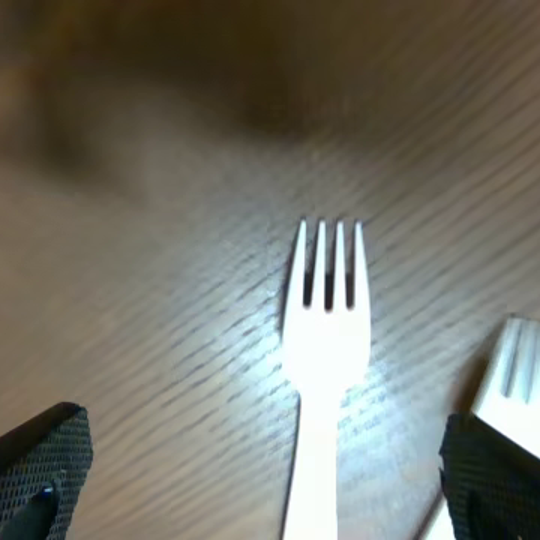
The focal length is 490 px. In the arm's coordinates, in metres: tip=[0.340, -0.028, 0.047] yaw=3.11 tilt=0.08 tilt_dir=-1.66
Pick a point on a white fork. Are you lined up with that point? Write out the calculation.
White fork: pixel (324, 335)
Where the gripper would land: (262, 315)
Offset right in the image ≈ 0.019 m
Offset up in the image ≈ -0.007 m
Image right, in the arm's axes = (cos(yaw), sin(yaw)) = (cos(3.11), sin(3.11)) = (-1.000, 0.032)
Image up, in the arm's axes = (-sin(yaw), cos(yaw)) = (-0.032, -1.000)
Move = offset right · image right + offset up · image up = 0.019 · (-1.000, 0.032) + (-0.007) · (-0.032, -1.000) = (-0.019, 0.008) m
New position = tip + move = (0.340, -0.028) + (-0.019, 0.008) = (0.321, -0.020) m
Distance to move = √((-0.019)² + 0.008²) = 0.021 m
Lined up (within 0.02 m)? 0.021 ≥ 0.02, so no
